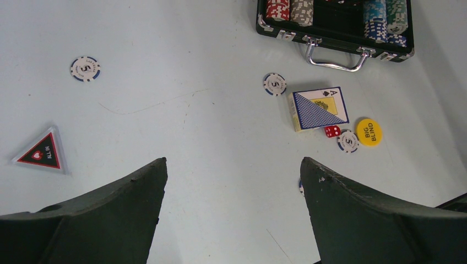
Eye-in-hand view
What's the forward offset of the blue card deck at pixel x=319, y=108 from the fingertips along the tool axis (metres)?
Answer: 0.200
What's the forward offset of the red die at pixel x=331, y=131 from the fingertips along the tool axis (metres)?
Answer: 0.180
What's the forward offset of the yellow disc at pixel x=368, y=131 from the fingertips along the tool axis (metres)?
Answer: 0.189
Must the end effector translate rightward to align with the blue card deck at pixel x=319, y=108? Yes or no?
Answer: Yes.
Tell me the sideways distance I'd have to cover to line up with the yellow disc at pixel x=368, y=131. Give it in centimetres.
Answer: right 24.0
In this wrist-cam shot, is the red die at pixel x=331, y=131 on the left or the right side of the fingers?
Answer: right
